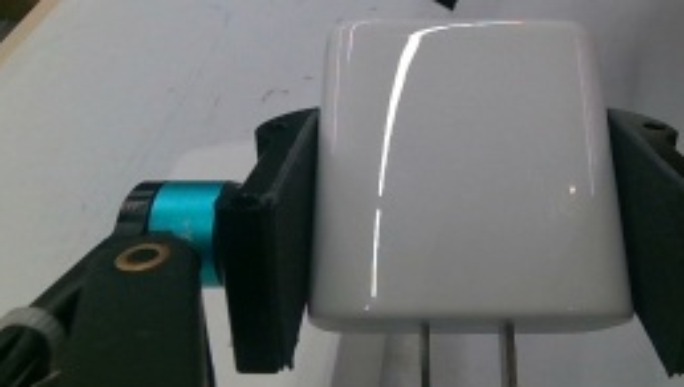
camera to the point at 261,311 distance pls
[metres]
Approximately 0.073 m
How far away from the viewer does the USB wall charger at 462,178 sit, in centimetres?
Approximately 7.9 cm
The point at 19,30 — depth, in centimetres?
Approximately 50.8 cm
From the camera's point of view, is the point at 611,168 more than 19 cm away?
Nope
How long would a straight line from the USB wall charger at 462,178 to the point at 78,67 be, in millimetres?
Approximately 366 mm
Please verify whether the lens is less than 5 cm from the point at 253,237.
Nope
